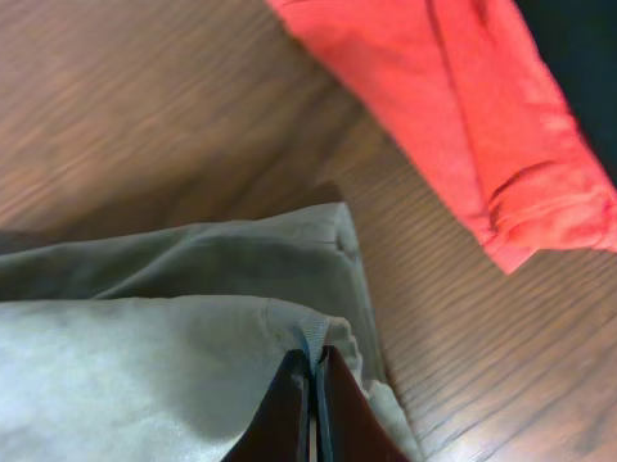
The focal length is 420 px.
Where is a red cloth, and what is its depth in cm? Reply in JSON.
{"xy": [435, 59], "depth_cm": 21.7}
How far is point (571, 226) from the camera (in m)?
0.20
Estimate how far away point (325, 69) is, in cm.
22.9
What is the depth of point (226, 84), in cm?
23.6
